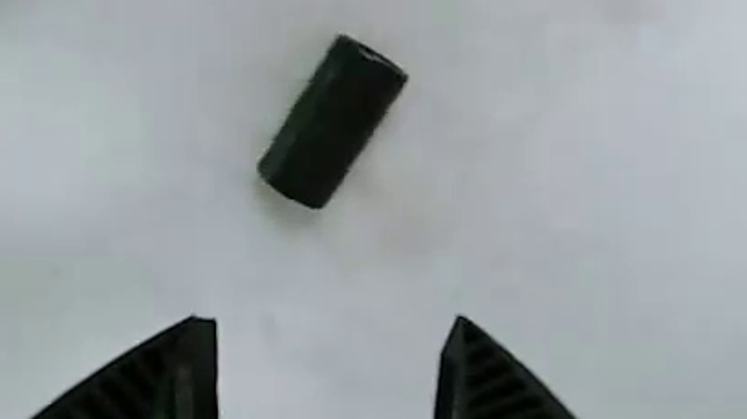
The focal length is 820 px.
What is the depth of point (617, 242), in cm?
19.1
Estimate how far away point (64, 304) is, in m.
0.210
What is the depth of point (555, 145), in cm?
18.6
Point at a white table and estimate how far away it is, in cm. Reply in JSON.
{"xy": [621, 66], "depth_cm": 18.0}
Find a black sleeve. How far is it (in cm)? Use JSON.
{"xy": [334, 125], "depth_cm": 17.7}
